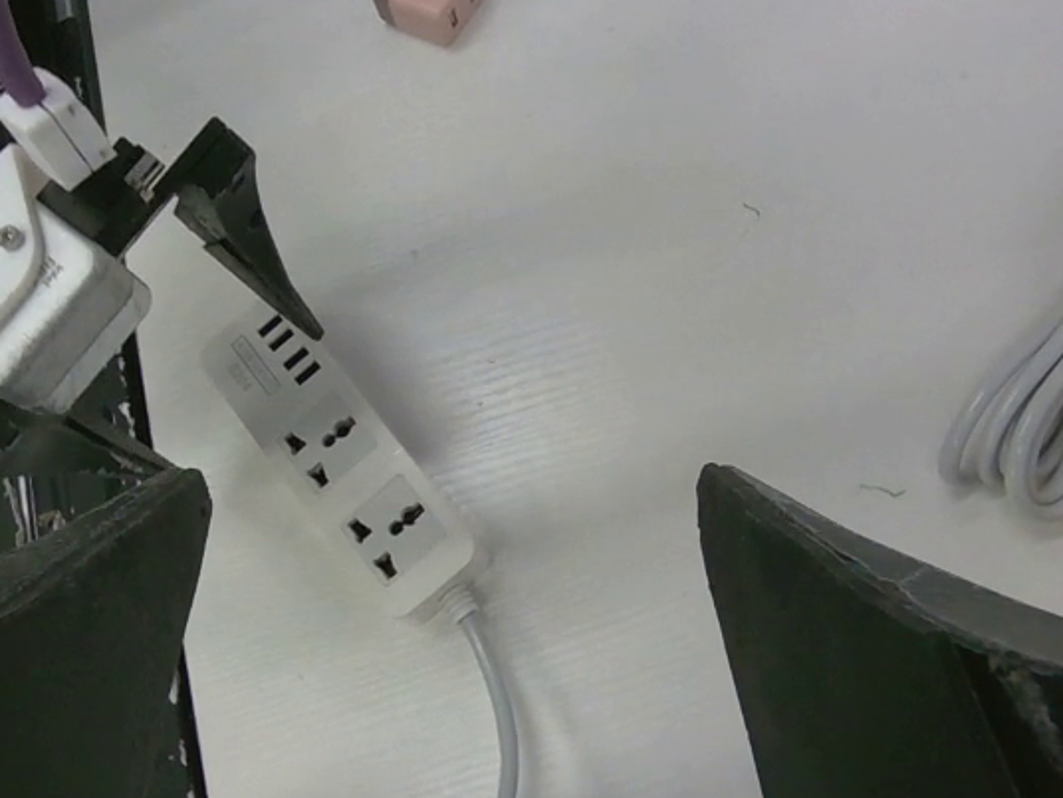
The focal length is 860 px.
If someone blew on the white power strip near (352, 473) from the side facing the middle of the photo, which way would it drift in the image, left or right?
left
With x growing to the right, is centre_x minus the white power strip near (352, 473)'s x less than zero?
no
